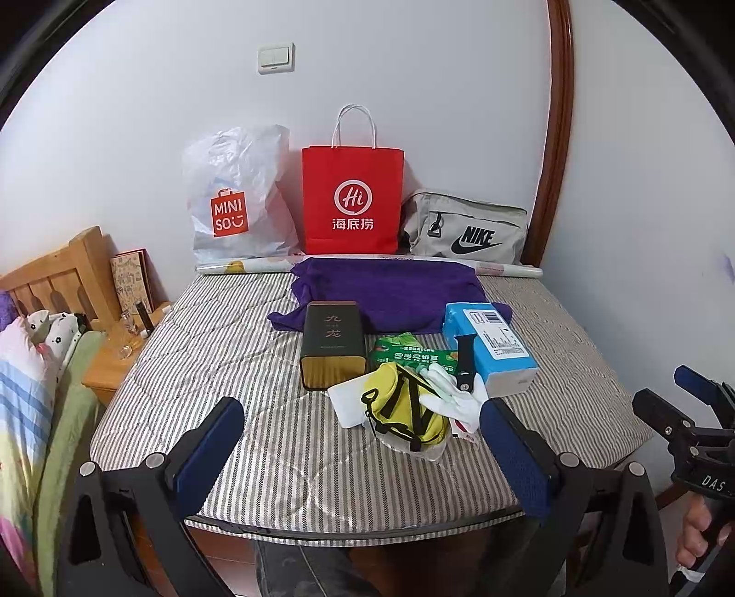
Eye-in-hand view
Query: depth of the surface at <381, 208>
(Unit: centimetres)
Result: approx. 62.1 centimetres
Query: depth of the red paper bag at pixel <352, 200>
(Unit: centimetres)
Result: approx. 60.5 centimetres
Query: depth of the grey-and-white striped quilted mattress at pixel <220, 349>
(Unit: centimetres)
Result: approx. 41.1 centimetres
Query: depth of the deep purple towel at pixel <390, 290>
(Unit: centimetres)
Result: approx. 56.9 centimetres
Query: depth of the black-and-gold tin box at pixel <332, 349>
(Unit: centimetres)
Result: approx. 33.3 centimetres
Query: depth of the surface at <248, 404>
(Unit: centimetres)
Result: approx. 33.2 centimetres
